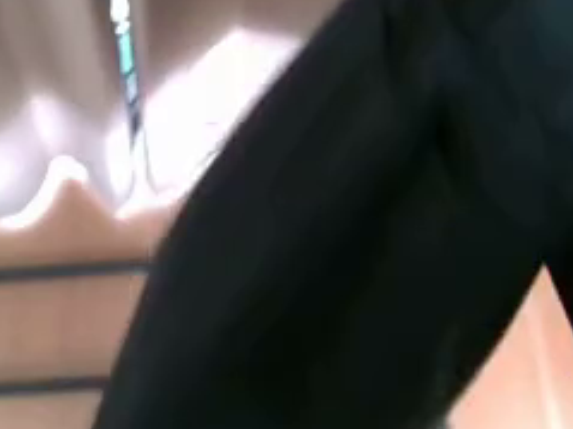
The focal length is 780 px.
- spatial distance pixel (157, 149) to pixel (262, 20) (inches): 12
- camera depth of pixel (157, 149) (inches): 44
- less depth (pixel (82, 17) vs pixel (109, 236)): pixel (82, 17)
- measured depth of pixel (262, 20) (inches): 35
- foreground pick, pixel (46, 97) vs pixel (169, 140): pixel (46, 97)
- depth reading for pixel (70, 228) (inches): 48
